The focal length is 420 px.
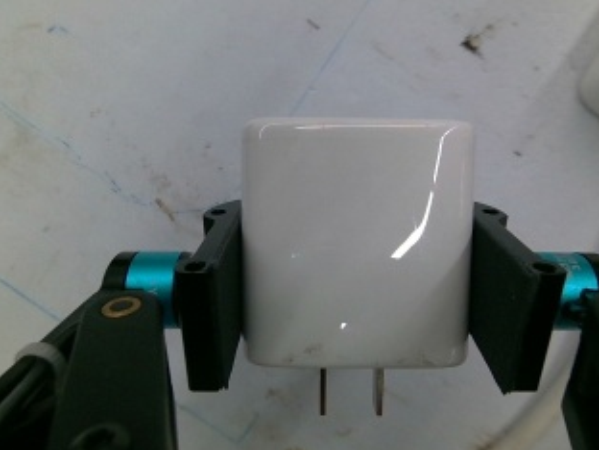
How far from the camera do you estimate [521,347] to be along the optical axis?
0.073m

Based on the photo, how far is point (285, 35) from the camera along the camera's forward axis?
0.499ft

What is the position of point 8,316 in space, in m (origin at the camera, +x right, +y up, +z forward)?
(-0.106, -0.033, 0.155)

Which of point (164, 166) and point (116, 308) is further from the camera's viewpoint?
point (164, 166)

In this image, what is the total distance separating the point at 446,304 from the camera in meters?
0.087

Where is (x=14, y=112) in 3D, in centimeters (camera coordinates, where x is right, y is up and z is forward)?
(-10.5, 4.2, 15.7)

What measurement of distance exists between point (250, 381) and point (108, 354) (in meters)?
0.097

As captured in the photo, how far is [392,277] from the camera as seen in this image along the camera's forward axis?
8.6cm

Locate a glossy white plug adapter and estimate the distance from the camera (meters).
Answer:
(354,250), 0.086 meters

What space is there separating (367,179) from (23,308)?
139 millimetres

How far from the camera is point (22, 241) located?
0.155m

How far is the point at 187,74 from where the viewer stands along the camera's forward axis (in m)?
0.154

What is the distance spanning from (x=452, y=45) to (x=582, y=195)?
0.235ft

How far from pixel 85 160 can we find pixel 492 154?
5.82 inches

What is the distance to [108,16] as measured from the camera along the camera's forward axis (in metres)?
0.156

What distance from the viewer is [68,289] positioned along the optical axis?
0.154 m

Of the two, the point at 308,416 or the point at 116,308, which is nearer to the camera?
the point at 116,308
